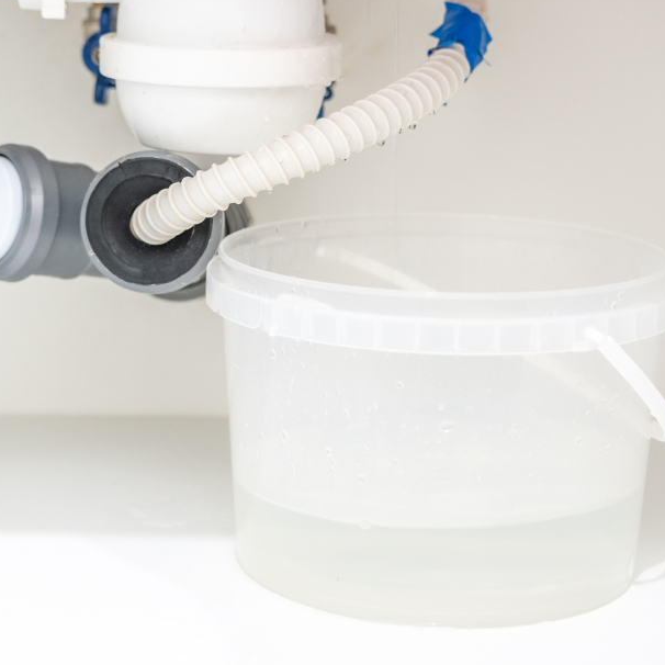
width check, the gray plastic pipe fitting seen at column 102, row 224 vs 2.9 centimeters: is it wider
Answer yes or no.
Yes.
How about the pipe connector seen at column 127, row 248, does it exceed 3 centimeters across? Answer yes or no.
Yes.
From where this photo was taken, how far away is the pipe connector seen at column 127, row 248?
Around 80.2 centimeters.
